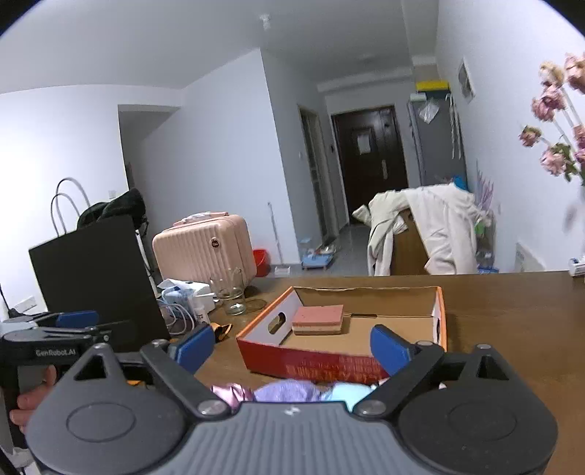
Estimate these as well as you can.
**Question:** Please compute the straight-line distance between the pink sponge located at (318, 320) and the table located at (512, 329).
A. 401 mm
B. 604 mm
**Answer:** A. 401 mm

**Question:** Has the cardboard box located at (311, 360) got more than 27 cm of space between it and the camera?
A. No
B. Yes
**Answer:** B. Yes

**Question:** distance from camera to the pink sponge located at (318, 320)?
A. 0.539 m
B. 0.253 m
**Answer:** A. 0.539 m

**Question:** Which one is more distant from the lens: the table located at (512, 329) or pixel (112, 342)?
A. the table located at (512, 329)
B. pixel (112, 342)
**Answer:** A. the table located at (512, 329)

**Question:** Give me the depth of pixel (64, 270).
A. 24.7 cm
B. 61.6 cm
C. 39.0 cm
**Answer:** C. 39.0 cm

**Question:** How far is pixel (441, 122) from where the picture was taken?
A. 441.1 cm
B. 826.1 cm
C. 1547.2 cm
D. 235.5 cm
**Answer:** D. 235.5 cm

